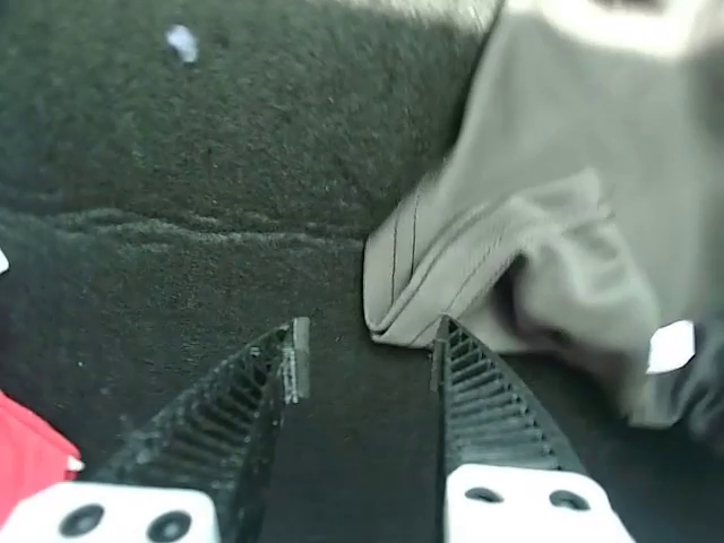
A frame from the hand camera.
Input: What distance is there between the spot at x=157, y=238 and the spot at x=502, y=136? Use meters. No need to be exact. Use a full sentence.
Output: From the spot at x=157, y=238 to the spot at x=502, y=136 it is 0.12 m.
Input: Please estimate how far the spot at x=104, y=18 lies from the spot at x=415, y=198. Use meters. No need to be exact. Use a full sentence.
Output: The direct distance between the spot at x=104, y=18 and the spot at x=415, y=198 works out to 0.11 m.
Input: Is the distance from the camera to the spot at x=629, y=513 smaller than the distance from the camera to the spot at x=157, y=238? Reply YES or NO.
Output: NO
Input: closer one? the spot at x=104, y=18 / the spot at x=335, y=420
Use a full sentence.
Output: Comparing how far the spot at x=104, y=18 and the spot at x=335, y=420 are from the camera, the nearer is the spot at x=104, y=18.
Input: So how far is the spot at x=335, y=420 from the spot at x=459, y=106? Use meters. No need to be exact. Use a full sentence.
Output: Measured in 3D, the distance from the spot at x=335, y=420 to the spot at x=459, y=106 is 0.12 m.
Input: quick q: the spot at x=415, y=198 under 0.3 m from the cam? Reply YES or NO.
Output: YES
